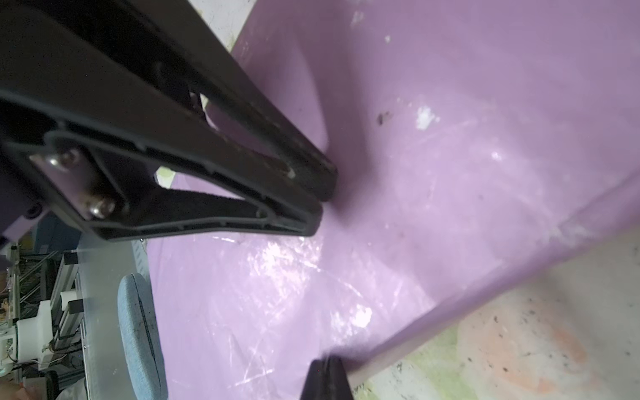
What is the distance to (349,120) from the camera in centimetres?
8.9

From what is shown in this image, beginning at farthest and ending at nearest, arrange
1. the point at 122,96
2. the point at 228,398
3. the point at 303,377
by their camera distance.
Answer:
the point at 228,398 → the point at 303,377 → the point at 122,96

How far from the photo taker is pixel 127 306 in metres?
0.344

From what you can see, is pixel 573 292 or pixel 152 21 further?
pixel 573 292

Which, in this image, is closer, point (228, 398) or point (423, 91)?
point (423, 91)

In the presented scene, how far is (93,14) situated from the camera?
7.8cm

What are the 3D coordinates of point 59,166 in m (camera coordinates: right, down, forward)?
(-0.066, -0.008, 0.074)

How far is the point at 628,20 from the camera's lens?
49 mm

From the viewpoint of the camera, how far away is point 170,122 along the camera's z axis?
0.068 meters

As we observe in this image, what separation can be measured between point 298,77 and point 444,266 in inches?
3.01

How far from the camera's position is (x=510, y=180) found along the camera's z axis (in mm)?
59

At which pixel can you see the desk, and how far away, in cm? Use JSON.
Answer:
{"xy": [585, 340], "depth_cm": 10.5}

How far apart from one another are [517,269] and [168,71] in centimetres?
10.3

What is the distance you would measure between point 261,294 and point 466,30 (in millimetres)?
104

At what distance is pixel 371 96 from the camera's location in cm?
8.4

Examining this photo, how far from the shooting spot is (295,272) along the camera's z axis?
0.336 feet

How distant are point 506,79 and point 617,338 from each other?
4.24 inches

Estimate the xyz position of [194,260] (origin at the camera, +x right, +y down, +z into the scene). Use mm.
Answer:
(-66, 30, 150)
